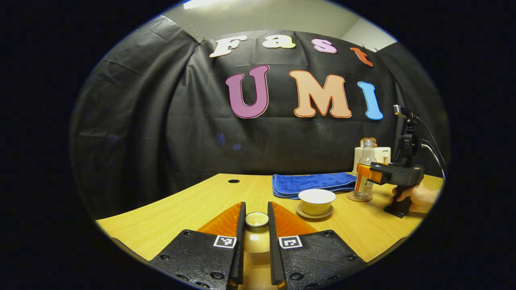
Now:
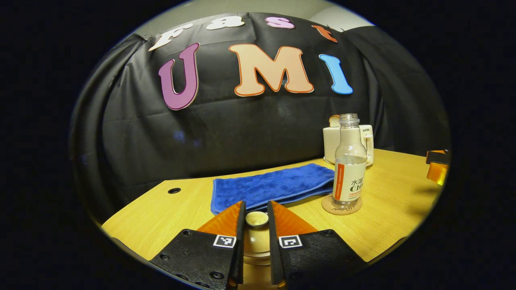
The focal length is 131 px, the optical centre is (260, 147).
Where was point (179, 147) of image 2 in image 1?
[241, 148]
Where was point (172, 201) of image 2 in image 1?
[235, 188]
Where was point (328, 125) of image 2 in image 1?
[359, 145]
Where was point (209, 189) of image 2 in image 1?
[267, 181]
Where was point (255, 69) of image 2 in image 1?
[309, 95]
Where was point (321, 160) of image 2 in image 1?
[350, 172]
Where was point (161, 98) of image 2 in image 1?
[229, 105]
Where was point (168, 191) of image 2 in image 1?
[228, 181]
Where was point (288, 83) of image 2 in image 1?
[333, 109]
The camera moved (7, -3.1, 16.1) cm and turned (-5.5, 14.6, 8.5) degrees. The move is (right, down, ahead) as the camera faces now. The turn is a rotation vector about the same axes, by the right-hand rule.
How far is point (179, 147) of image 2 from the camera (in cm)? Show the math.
Same point in image 1: (241, 148)
Lens distortion: too large to triangulate
Depth by eye ~ 48.2 cm
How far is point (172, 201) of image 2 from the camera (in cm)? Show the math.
Same point in image 1: (235, 188)
Lens distortion: too large to triangulate
Depth by eye ~ 29.0 cm
